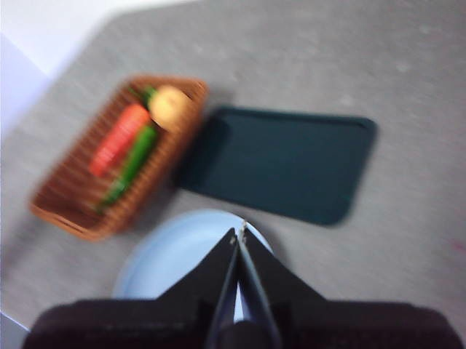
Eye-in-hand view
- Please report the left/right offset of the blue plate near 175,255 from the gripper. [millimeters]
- Left by 82 mm
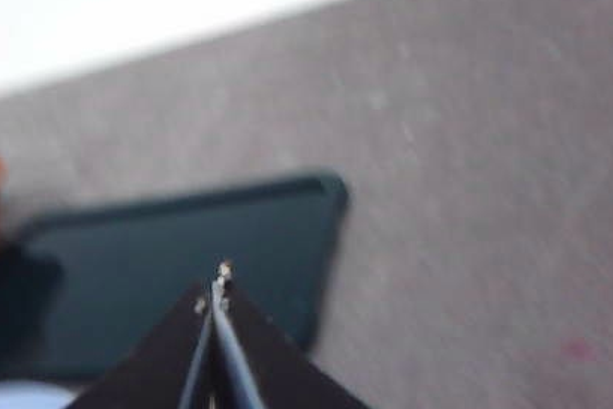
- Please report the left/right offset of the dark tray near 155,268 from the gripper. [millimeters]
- Left by 35 mm
